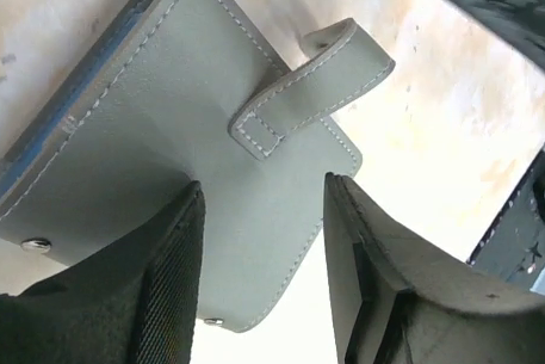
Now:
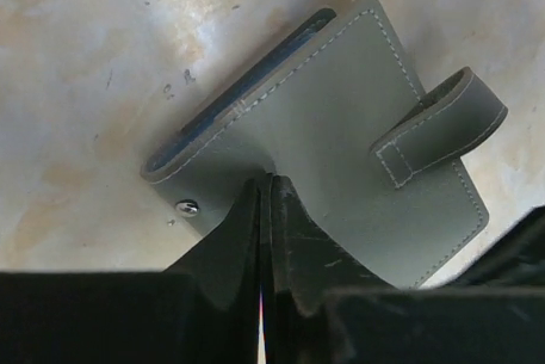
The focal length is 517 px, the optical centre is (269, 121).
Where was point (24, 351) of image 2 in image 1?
on the gripper
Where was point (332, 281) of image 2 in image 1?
on the gripper
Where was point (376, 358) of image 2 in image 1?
on the gripper
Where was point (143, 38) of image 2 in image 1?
out of view
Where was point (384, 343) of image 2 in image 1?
on the gripper
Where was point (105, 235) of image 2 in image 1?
out of view
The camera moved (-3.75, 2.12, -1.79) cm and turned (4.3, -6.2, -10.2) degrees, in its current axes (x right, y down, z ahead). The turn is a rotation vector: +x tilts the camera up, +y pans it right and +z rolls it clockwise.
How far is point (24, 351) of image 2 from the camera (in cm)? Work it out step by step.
Same point in image 1: it moves with the camera, so can't triangulate
Depth by eye ≈ 3.1 cm
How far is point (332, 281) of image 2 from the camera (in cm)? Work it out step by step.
Same point in image 1: it moves with the camera, so can't triangulate
Depth by eye ≈ 8.2 cm
